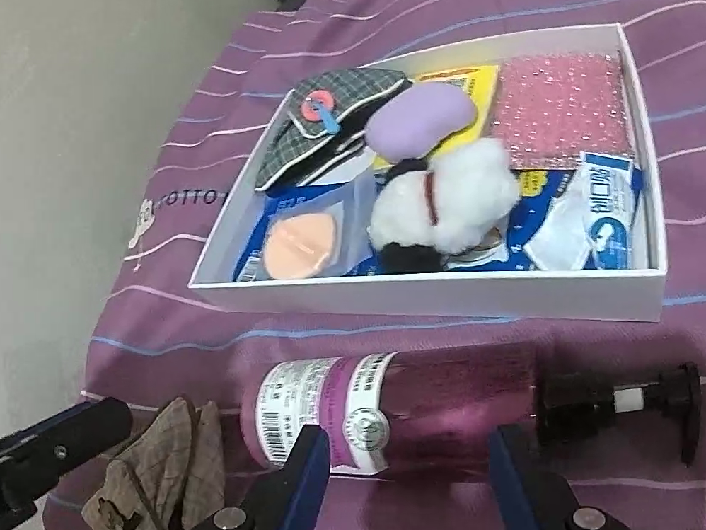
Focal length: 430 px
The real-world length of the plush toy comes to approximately 7.5 cm.
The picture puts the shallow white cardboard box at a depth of 15.3 cm.
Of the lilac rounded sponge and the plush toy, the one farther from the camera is the lilac rounded sponge.
